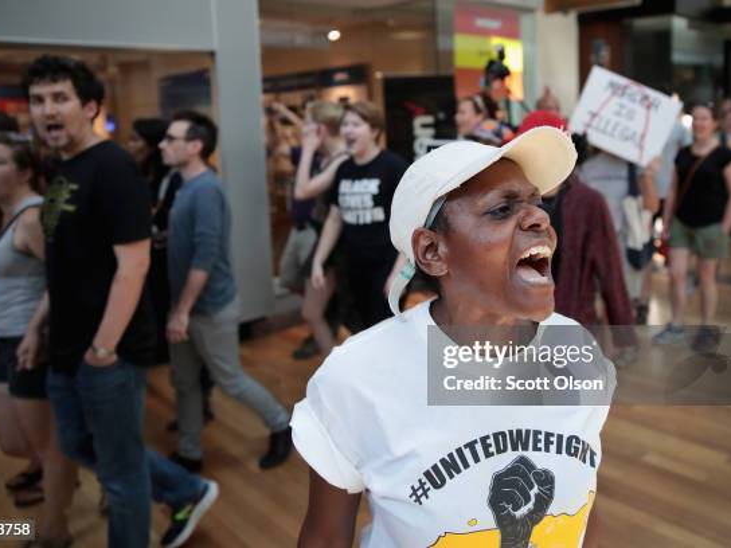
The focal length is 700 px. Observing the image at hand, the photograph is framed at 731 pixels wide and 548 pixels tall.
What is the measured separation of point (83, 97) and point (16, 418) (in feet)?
4.34

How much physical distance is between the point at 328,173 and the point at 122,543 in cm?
252

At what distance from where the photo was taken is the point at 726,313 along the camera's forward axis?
581cm

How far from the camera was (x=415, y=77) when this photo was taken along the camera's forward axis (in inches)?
241

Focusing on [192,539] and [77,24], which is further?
[77,24]

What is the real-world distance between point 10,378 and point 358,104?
2.16 metres

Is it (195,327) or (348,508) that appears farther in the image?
(195,327)

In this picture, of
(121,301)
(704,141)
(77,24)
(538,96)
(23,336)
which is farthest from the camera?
(538,96)

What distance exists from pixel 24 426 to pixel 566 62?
8593 millimetres

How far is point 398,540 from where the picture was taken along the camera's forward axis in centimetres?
110

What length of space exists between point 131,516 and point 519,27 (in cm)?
765

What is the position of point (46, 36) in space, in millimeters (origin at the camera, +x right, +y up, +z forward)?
(-1926, 1431, 4174)

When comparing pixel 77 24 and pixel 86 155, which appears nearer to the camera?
pixel 86 155

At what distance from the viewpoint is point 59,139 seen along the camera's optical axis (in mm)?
2181

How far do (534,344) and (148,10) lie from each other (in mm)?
4314

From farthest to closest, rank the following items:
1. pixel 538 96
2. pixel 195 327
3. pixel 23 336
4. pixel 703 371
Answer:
pixel 538 96 > pixel 195 327 > pixel 23 336 > pixel 703 371

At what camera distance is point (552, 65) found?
9193mm

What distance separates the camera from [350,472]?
1.10 metres

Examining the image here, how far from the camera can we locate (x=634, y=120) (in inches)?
160

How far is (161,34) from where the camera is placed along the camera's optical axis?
4.73 m

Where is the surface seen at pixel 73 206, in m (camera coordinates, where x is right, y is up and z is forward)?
(-0.90, 0.21, 2.14)

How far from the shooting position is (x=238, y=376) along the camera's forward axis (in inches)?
133

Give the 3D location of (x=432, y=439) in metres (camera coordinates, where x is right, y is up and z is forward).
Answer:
(0.10, -0.25, 1.06)
